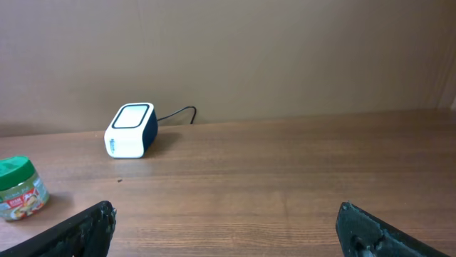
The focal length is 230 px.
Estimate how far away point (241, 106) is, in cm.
62.8
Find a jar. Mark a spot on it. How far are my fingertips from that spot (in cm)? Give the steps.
Where the fingertips would meet: at (225, 212), depth ≈ 9.5 cm
Jar: at (21, 188), depth ≈ 35.1 cm
Forward = object depth − fingertip depth = 35.1 − 9.5 = 25.6 cm
Right of the fingertips ≈ -31.4 cm
Down from the fingertips ≈ 5.9 cm
Total distance = √(forward² + right² + down²) = √(25.6² + (-31.4)² + 5.9²) = 40.9 cm
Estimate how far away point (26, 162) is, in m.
0.36
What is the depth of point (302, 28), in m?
0.54
